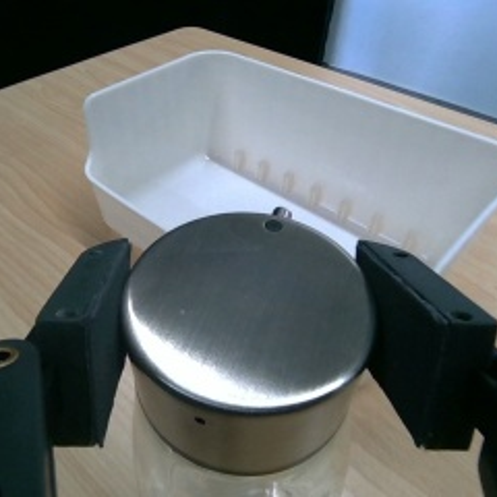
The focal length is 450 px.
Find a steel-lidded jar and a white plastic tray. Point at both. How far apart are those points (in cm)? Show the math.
Steel-lidded jar: at (249, 307), depth ≈ 7.7 cm
White plastic tray: at (226, 135), depth ≈ 37.1 cm
Gap across the image ≈ 10.5 cm
Depth gap = 37.1 − 7.7 = 29.4 cm
Distance = √(gap across the image² + depth gap²) = √(10.5² + 29.4²) = 31.2 cm
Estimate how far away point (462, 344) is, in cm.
6.7
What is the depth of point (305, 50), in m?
1.392
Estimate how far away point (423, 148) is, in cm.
26.6
